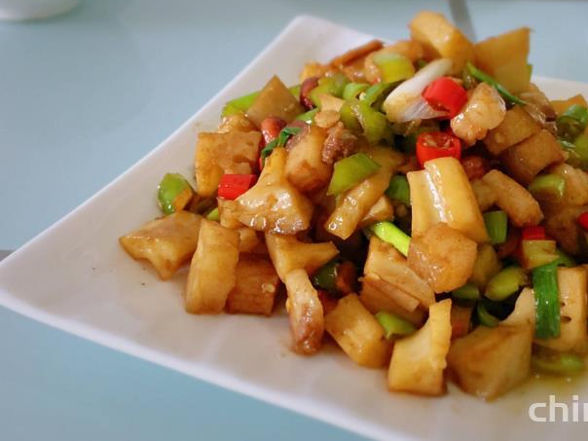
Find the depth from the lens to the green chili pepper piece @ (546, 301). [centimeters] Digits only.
37.5

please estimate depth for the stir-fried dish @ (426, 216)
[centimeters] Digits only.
38.4

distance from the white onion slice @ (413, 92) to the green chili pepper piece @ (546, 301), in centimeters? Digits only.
9.1

